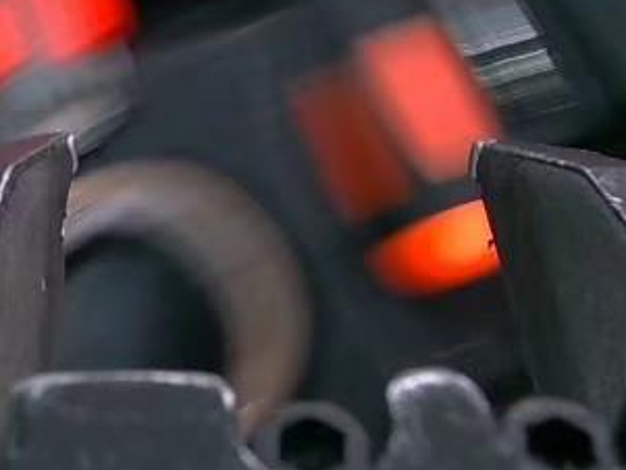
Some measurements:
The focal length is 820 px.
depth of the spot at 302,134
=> Estimated at 14.3 cm.
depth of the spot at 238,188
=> Estimated at 14.0 cm.
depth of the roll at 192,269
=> Estimated at 13.6 cm.
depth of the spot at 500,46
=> Estimated at 15.5 cm.
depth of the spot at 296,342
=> Estimated at 13.3 cm.
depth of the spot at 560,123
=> Estimated at 15.1 cm.
